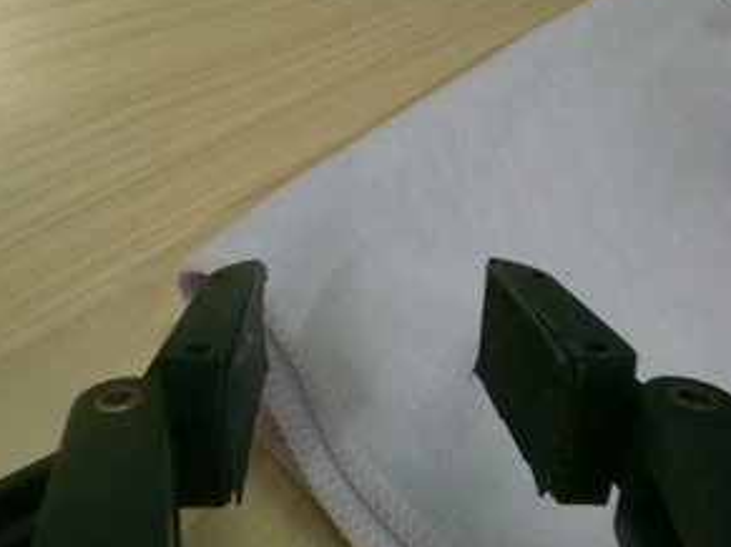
(1) Work out how far the white towel at column 591, row 194 is from the camera's viewpoint. Use mm.
Solution: Approximately 221 millimeters
(2) Could you work out the distance between the white towel at column 591, row 194 and the surface at column 709, row 74? Use mm.
Solution: Approximately 133 millimeters
(3) I'd like the distance from the camera to the surface at column 342, row 48. Use mm.
Solution: Approximately 230 millimeters
